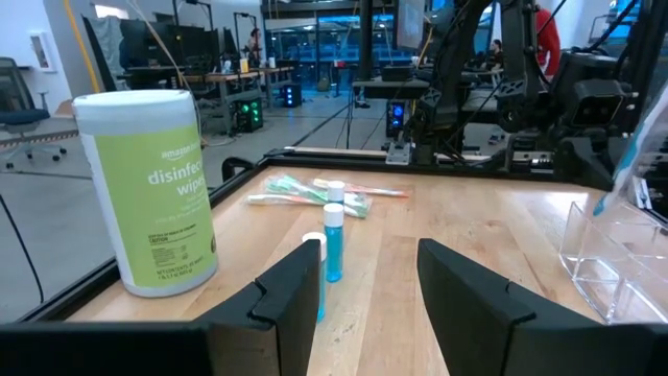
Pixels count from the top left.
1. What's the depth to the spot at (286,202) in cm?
64cm
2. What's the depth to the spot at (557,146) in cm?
42cm
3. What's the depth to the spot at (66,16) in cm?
455cm
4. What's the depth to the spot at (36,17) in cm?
441cm
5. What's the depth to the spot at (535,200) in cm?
63cm
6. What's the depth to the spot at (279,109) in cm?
575cm
